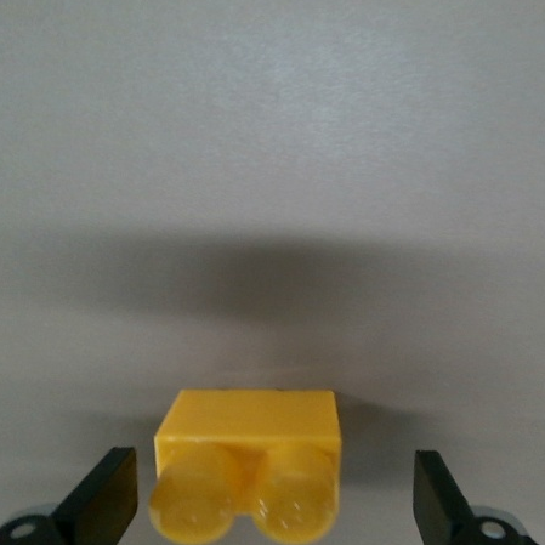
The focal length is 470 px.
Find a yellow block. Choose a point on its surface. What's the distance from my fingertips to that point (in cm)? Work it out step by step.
Where the fingertips would meet: at (277, 459), depth ≈ 16.4 cm
Yellow block: at (256, 453), depth ≈ 15.6 cm
Forward = object depth − fingertip depth = 15.6 − 16.4 = -0.8 cm
Right of the fingertips ≈ -0.6 cm
Down from the fingertips ≈ -0.5 cm
Straight-line distance = √(forward² + right² + down²) = √((-0.8)² + (-0.6)² + (-0.5)²) = 1.1 cm
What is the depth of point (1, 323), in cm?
18.1
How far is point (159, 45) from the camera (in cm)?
16.3
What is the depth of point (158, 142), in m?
0.170
